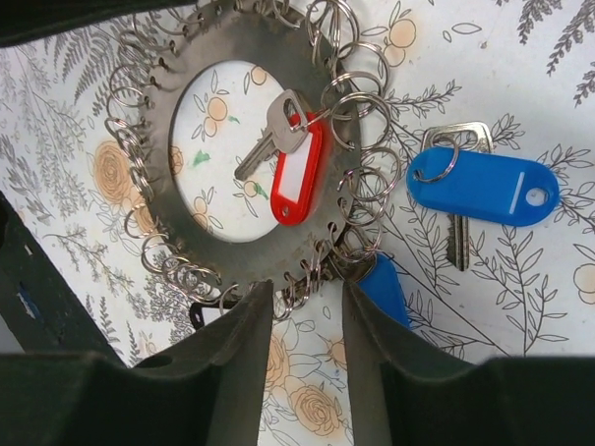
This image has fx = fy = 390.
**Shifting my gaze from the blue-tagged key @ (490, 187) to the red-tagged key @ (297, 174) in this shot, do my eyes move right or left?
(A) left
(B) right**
A

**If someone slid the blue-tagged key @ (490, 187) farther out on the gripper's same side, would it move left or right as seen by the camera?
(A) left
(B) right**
B

